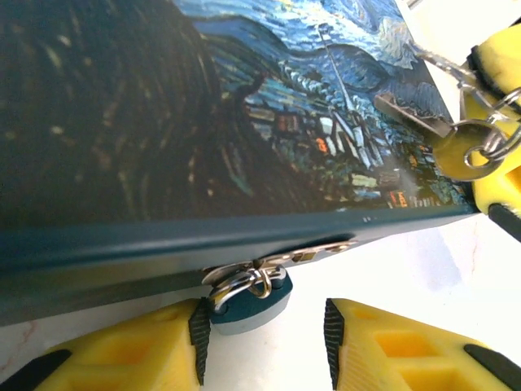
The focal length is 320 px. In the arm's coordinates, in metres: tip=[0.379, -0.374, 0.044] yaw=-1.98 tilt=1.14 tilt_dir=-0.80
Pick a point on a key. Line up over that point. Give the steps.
Key: at (456, 151)
Going straight down, the gripper lands at: (266, 314)
Error right in the image ≈ 0.018 m
Error up in the image ≈ 0.034 m
Image right, in the arm's axes = (cos(yaw), sin(yaw)) = (cos(-1.98), sin(-1.98)) = (-0.398, -0.917)
Image up, in the arm's axes = (-sin(yaw), cos(yaw)) = (0.917, -0.398)
Move = error right * image right + error up * image up = 0.018 * (-0.398, -0.917) + 0.034 * (0.917, -0.398) = (0.024, -0.030) m
New position = tip + move = (0.379, -0.374) + (0.024, -0.030) = (0.403, -0.404) m
Distance to move = sqrt(0.024^2 + (-0.030)^2) = 0.038 m
Lined up before the move (within 0.02 m)? 0.038 >= 0.02, so no
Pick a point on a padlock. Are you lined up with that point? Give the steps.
Padlock: at (252, 311)
Going straight down, the gripper lands at: (266, 314)
Error right in the image ≈ -0.004 m
Error up in the image ≈ 0.000 m
Image right, in the arm's axes = (cos(yaw), sin(yaw)) = (cos(-1.98), sin(-1.98)) = (-0.398, -0.917)
Image up, in the arm's axes = (-sin(yaw), cos(yaw)) = (0.917, -0.398)
Move = error right * image right + error up * image up = -0.004 * (-0.398, -0.917) + 0.000 * (0.917, -0.398) = (0.002, 0.004) m
New position = tip + move = (0.379, -0.374) + (0.002, 0.004) = (0.381, -0.370) m
Distance to move = sqrt(0.002^2 + 0.004^2) = 0.004 m
Lined up (within 0.02 m)? 0.004 < 0.02, so yes
